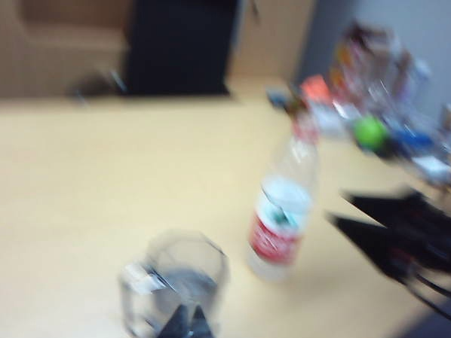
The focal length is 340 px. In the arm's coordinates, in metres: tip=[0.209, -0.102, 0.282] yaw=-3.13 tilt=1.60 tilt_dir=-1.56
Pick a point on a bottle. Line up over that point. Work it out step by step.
Bottle: pixel (281, 218)
Where the gripper would land: below the image
Gap right in the image ≈ 0.104 m
Gap up in the image ≈ 0.301 m
Image right, in the arm's axes = (cos(yaw), sin(yaw)) = (cos(-3.13), sin(-3.13)) = (-1.000, -0.012)
Image up, in the arm's axes = (-sin(yaw), cos(yaw)) = (0.012, -1.000)
Move = gap right × image right + gap up × image up = 0.104 × (-1.000, -0.012) + 0.301 × (0.012, -1.000) = (-0.100, -0.302) m
Goal = tip + move = (0.209, -0.102) + (-0.100, -0.302) = (0.109, -0.404) m
Distance to move = √((-0.100)² + (-0.302)²) = 0.318 m
Lined up already (within 0.02 m)? 0.318 ≥ 0.02, so no
